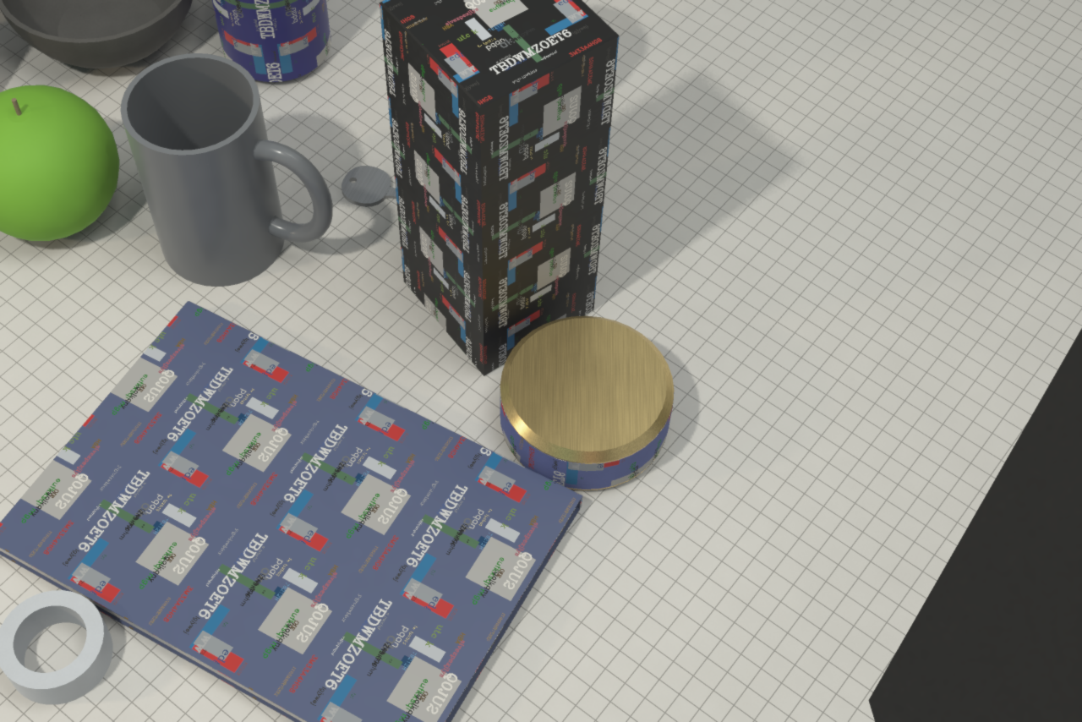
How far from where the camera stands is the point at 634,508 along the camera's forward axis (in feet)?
2.398

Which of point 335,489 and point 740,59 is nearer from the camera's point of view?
point 335,489

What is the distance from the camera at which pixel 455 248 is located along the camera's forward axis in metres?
0.710

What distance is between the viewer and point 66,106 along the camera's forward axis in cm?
77.1

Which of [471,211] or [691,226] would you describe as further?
[691,226]

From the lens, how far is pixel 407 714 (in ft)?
2.161

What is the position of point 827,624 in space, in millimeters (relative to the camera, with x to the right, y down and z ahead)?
(134, 123, 700)

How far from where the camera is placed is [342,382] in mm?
752

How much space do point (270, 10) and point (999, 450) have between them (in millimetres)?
454

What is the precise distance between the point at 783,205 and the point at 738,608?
24.8 centimetres

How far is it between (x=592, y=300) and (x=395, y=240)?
0.116m

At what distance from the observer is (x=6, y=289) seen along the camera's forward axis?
0.794 meters

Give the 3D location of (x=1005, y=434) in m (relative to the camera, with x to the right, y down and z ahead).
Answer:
(0.235, 0.037, 0.759)

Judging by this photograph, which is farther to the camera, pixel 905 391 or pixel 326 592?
pixel 905 391

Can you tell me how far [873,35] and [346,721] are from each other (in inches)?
20.68

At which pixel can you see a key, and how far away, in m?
(367, 186), 0.834 m

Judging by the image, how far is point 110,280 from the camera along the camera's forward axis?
79.9cm

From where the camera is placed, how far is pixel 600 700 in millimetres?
677
